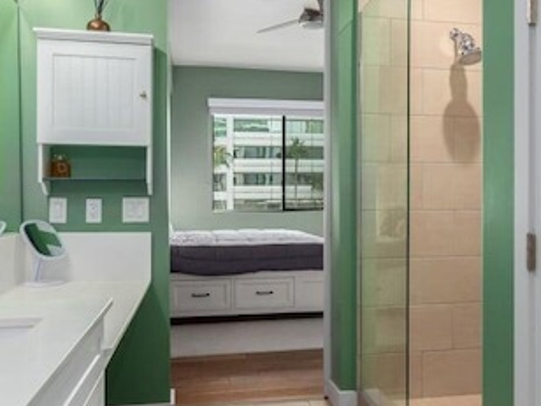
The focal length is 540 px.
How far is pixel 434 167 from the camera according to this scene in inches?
115

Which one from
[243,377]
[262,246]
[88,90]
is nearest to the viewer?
[88,90]

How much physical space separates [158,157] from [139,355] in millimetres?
1030

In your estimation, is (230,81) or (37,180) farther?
(230,81)

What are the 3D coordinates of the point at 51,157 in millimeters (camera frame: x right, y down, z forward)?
(-1077, -227, 2794)

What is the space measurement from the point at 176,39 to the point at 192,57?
2.58 ft

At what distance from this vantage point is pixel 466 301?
295 centimetres

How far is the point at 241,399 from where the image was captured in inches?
123

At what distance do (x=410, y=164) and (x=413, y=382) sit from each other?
3.71 ft

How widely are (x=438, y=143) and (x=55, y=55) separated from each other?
1989 mm

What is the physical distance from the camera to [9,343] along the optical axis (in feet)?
3.89

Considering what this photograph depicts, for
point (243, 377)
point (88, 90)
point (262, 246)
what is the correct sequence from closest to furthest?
point (88, 90)
point (243, 377)
point (262, 246)

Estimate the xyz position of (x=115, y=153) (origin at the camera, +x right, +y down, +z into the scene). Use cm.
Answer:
(-79, -25, 286)

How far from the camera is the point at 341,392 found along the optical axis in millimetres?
2945

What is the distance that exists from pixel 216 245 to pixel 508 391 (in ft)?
11.7

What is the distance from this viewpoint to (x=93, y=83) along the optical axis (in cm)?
269

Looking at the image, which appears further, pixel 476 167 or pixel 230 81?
pixel 230 81

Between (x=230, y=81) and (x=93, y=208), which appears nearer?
(x=93, y=208)

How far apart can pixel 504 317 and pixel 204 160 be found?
5737 millimetres

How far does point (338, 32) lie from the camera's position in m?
3.05

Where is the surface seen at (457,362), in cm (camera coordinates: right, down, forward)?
(104, 88, 294)

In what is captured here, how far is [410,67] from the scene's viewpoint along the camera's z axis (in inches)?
108

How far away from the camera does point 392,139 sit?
2653mm
